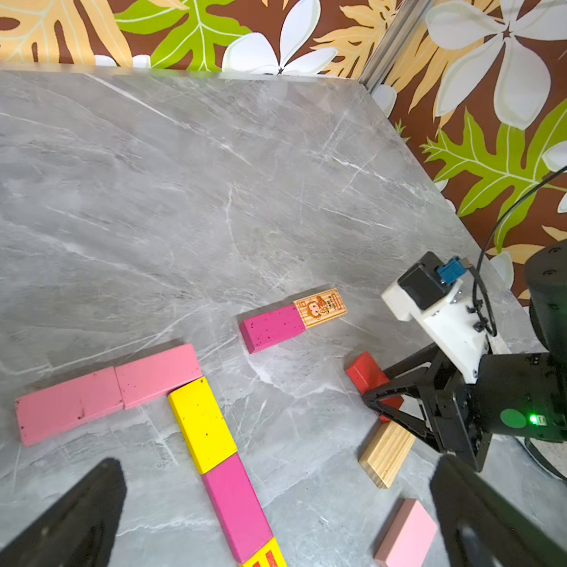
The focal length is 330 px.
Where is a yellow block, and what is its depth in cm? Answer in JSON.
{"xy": [206, 431], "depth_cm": 25.1}
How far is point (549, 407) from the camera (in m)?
0.22
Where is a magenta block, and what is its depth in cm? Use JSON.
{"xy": [271, 327], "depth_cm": 31.3}
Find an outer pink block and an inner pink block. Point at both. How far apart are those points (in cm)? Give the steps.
Outer pink block: at (235, 501), depth ≈ 24.0 cm
Inner pink block: at (408, 540), depth ≈ 28.1 cm
Offset in the image plane ≈ 15.3 cm
Depth offset = 28.1 − 24.0 = 4.1 cm
Total distance = √(offset in the image plane² + depth offset²) = √(15.3² + 4.1²) = 15.8 cm
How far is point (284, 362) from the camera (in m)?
0.32
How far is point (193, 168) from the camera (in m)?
0.38
